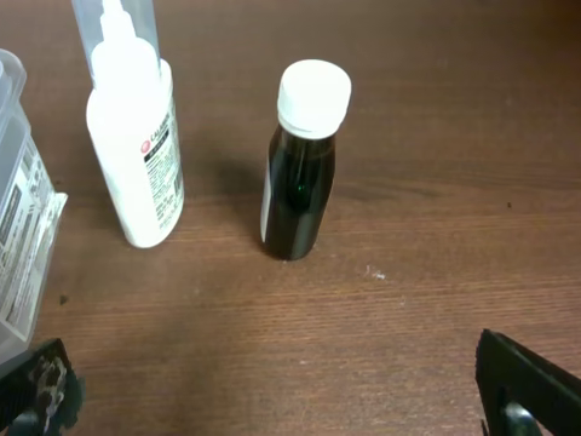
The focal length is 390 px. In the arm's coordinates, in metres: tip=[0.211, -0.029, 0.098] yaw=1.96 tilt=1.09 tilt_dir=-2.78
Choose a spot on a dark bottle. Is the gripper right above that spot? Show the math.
Dark bottle: at (303, 164)
Where the gripper would land: below the picture
Offset right in the picture ≈ 0.023 m
Offset up in the picture ≈ 0.100 m
Picture right, in the arm's axes = (cos(yaw), sin(yaw)) = (cos(1.96), sin(1.96)) = (-0.379, 0.925)
Picture up, in the arm's axes = (-sin(yaw), cos(yaw)) = (-0.925, -0.379)
Move = offset right × picture right + offset up × picture up = 0.023 × (-0.379, 0.925) + 0.100 × (-0.925, -0.379) = (-0.101, -0.017) m
Target = tip + move = (0.211, -0.029) + (-0.101, -0.017) = (0.110, -0.046) m
Length of the move = √((-0.101)² + (-0.017)²) = 0.102 m
Lined up (within 0.02 m)? 0.102 ≥ 0.02, so no
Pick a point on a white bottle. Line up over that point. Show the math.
White bottle: at (137, 164)
Where the gripper would land: below the picture
Offset right in the picture ≈ -0.054 m
Offset up in the picture ≈ 0.099 m
Picture right, in the arm's axes = (cos(yaw), sin(yaw)) = (cos(1.96), sin(1.96)) = (-0.379, 0.925)
Picture up, in the arm's axes = (-sin(yaw), cos(yaw)) = (-0.925, -0.379)
Move = offset right × picture right + offset up × picture up = -0.054 × (-0.379, 0.925) + 0.099 × (-0.925, -0.379) = (-0.071, -0.087) m
Target = tip + move = (0.211, -0.029) + (-0.071, -0.087) = (0.140, -0.116) m
Length of the move = √((-0.071)² + (-0.087)²) = 0.112 m
Lined up to begin with (within 0.02 m)? 0.112 ≥ 0.02, so no
